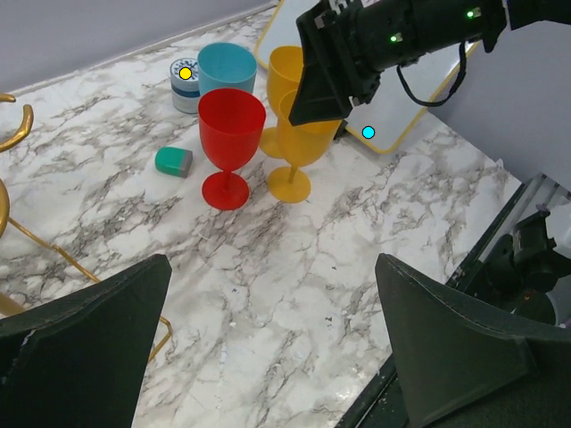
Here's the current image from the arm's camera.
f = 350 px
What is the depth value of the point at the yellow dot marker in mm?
587 mm.

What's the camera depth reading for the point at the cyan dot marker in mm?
648 mm.

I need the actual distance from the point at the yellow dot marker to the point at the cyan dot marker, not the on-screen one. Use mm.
339 mm.

